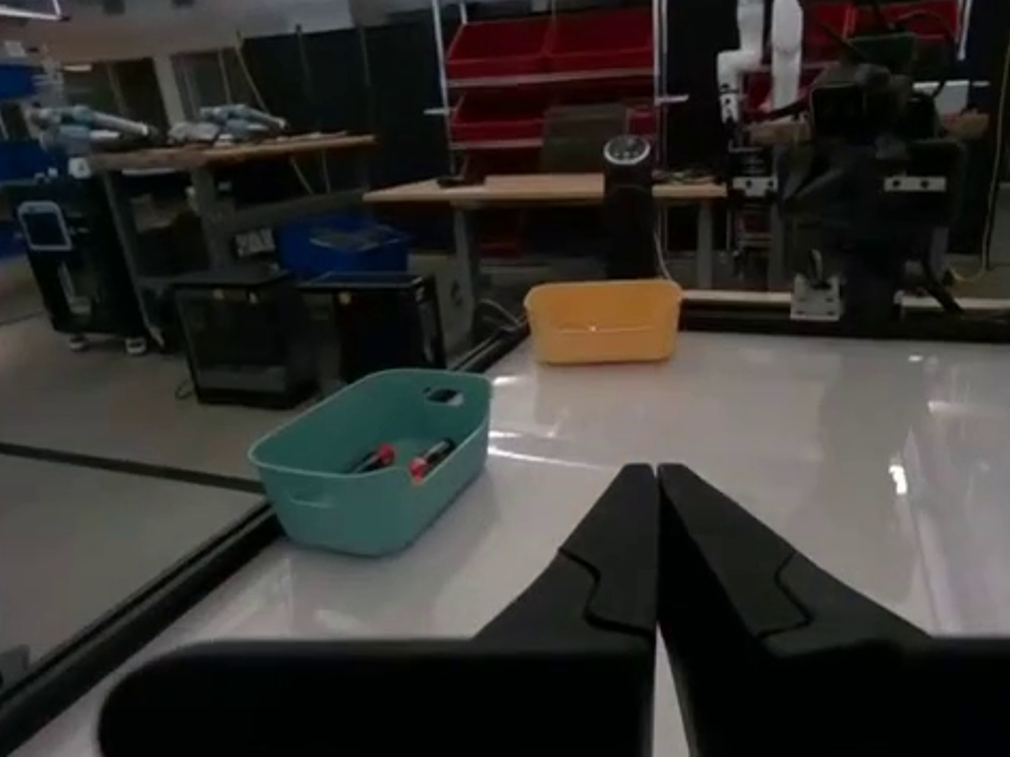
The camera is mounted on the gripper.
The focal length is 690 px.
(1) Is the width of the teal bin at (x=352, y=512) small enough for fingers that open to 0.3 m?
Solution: Yes
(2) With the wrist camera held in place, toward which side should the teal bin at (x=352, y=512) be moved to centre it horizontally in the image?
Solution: Right
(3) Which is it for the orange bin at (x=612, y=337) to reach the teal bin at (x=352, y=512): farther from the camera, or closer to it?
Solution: Closer
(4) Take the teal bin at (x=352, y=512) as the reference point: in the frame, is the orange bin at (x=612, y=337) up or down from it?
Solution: Up
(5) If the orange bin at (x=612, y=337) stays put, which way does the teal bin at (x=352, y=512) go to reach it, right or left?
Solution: Right
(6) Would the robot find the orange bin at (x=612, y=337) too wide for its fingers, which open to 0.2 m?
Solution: No
